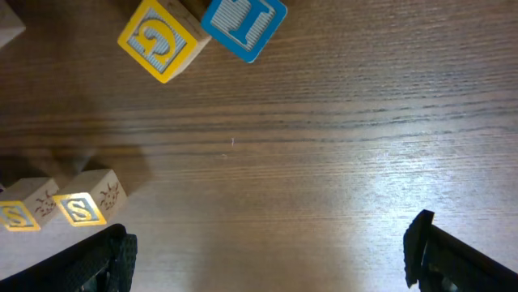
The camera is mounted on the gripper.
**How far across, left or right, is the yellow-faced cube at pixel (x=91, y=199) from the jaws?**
left: 11.8 centimetres

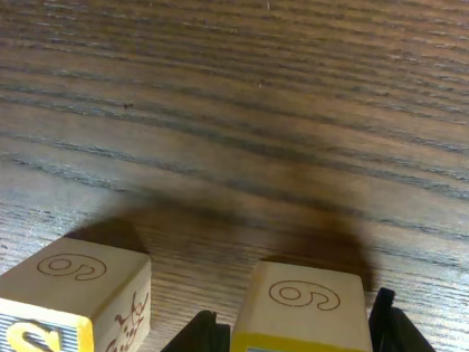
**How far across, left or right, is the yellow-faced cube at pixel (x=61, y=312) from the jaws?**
left: 4.9 centimetres

